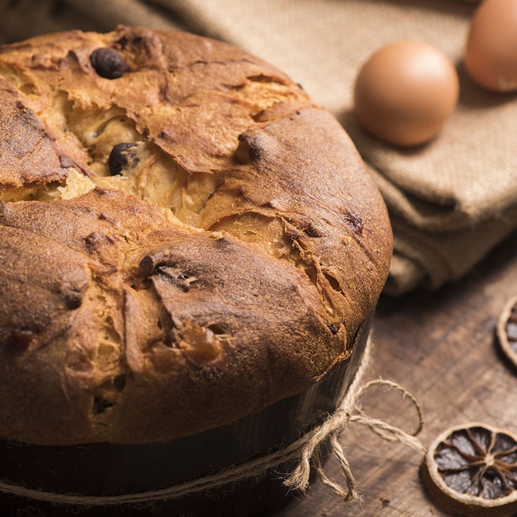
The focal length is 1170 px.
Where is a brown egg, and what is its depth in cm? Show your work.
Pixel: (406, 92)
Edges: (368, 131), (443, 54)
Span in pixels = sqrt((443 - 368)**2 + (131 - 54)**2) = 107 px
True span ~ 4.7 cm
Depth = focal length * true span / span in pixels = 1170 * 4.7 / 107 = 51.4 cm
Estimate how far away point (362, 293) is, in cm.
38.0
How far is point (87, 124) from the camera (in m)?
0.404
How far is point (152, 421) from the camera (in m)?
0.348
